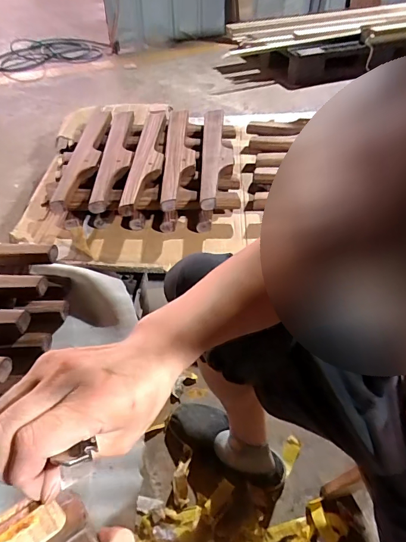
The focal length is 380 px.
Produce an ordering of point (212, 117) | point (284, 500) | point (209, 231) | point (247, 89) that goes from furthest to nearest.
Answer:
1. point (247, 89)
2. point (212, 117)
3. point (209, 231)
4. point (284, 500)

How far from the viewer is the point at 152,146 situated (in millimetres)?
1268

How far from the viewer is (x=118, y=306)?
2.866 ft

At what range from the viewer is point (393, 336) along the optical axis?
44.9 cm

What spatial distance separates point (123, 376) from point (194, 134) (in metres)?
1.315

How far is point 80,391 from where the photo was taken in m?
0.222

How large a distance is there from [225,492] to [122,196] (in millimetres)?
808

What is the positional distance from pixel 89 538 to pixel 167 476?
628mm

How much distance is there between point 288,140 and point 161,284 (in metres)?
0.708

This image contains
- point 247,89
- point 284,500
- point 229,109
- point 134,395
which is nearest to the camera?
point 134,395

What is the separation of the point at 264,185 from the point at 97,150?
1.854 ft

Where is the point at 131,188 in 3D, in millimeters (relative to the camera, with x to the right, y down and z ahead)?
(-212, -244, 1133)

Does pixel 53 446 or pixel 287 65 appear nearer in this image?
pixel 53 446

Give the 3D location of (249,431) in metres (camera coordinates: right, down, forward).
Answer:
(0.082, 0.283, 0.675)

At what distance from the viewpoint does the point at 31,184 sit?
1.660 m

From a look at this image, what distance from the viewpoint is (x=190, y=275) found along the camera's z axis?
547 mm

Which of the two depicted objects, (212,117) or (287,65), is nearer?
(212,117)

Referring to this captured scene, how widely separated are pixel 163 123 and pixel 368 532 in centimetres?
137.1

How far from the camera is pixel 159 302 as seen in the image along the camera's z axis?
1206mm

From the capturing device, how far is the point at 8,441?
0.705 feet

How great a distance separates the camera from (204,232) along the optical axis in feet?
3.665

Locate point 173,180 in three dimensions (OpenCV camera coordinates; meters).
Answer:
(-0.085, -0.262, 1.104)

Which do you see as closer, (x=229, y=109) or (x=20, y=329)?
(x=20, y=329)
